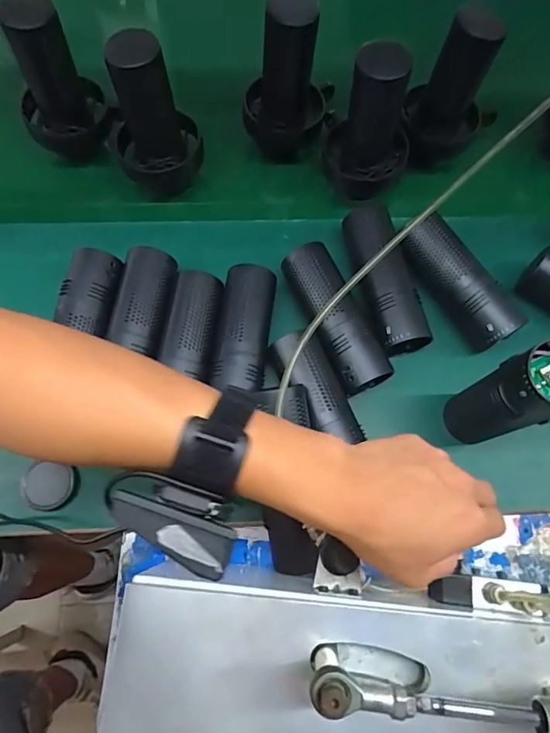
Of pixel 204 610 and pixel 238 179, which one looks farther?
pixel 238 179

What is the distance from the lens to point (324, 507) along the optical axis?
0.791ft

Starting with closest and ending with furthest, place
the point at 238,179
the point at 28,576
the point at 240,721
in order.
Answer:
the point at 240,721, the point at 238,179, the point at 28,576

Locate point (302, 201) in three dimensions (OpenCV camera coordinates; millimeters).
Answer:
(37, -223, 614)

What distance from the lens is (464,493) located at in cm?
26.2

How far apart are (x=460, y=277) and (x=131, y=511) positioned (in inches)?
15.75

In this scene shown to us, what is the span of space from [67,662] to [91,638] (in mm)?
95

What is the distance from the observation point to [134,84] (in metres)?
0.465

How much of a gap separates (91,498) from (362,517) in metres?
0.306

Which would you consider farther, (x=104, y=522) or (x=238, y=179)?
(x=238, y=179)

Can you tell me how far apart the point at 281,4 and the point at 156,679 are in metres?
0.763

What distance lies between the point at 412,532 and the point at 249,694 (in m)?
0.144

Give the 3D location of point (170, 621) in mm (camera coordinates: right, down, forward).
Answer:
(-65, 160, 284)

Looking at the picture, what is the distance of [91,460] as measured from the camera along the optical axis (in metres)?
0.237

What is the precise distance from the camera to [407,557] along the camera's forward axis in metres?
0.250

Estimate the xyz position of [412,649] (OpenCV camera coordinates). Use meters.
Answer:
(0.088, 0.181, 0.289)

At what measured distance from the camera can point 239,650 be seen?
28.1cm

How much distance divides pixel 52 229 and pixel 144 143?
6.09 inches

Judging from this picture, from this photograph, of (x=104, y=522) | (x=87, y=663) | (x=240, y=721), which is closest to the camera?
(x=240, y=721)

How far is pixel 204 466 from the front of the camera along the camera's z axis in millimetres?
231

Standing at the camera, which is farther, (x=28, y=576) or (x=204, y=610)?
(x=28, y=576)

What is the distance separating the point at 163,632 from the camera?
0.282 m

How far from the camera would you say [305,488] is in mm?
240
